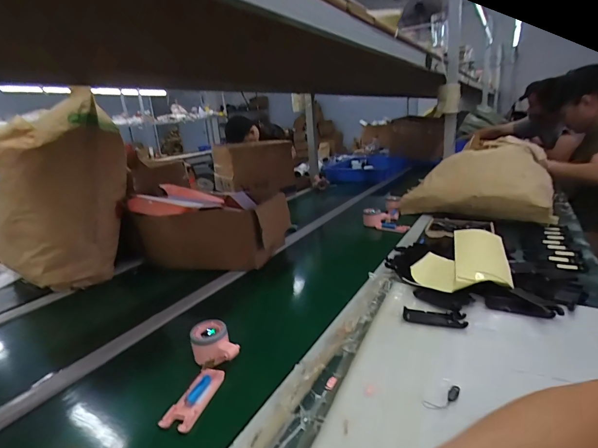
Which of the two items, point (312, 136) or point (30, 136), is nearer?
point (30, 136)

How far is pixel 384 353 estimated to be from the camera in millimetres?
531

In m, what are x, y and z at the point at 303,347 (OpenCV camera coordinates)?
(0.010, 0.286, 0.783)

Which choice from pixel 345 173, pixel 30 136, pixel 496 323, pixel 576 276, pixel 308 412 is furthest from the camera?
pixel 345 173

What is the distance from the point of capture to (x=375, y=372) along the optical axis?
0.492 metres

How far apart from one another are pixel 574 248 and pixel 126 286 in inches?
45.49

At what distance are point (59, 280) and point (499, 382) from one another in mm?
901

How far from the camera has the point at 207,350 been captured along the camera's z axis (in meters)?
0.533

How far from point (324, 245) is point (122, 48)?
123.8cm

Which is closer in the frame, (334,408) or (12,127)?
(334,408)

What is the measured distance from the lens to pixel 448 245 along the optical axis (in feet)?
2.859

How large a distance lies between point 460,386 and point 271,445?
259mm

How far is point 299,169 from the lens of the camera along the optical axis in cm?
207.3

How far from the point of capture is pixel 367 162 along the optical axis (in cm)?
227.3

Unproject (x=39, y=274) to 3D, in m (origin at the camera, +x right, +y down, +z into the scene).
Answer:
(-0.612, 0.120, 0.789)

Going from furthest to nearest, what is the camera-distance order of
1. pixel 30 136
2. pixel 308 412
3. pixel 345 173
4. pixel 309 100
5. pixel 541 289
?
pixel 345 173, pixel 309 100, pixel 30 136, pixel 541 289, pixel 308 412

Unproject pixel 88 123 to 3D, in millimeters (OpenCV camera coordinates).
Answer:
(-511, -244, 813)

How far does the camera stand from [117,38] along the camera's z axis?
1412 mm

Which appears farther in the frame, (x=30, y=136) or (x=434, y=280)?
(x=30, y=136)

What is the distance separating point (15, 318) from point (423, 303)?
86.5 cm

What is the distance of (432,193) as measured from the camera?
3.980ft

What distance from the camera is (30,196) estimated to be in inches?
29.60

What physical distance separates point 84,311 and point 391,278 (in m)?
0.731
